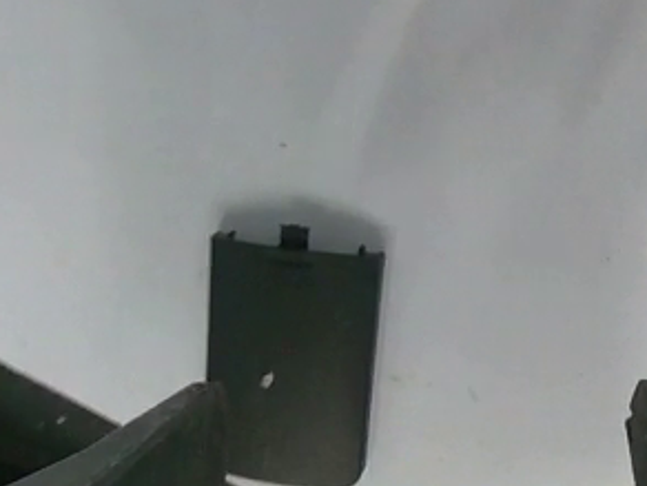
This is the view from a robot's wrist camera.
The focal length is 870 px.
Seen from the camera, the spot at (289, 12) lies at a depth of 187 millimetres.
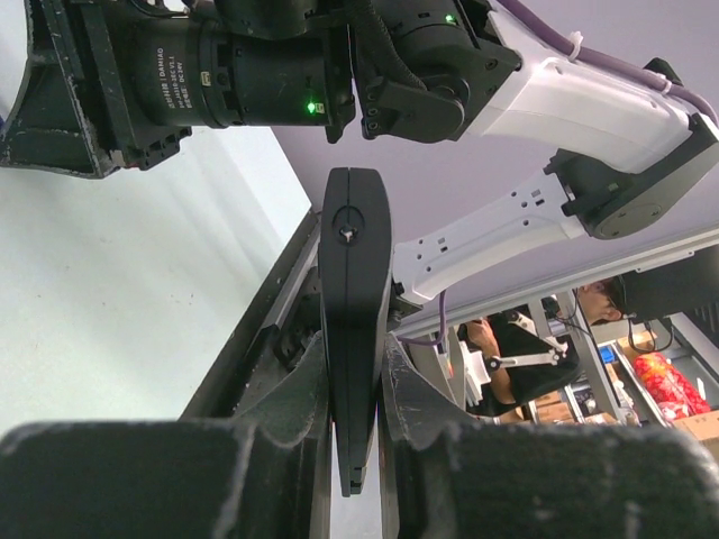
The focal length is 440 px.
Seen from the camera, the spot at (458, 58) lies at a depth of 225 millimetres.
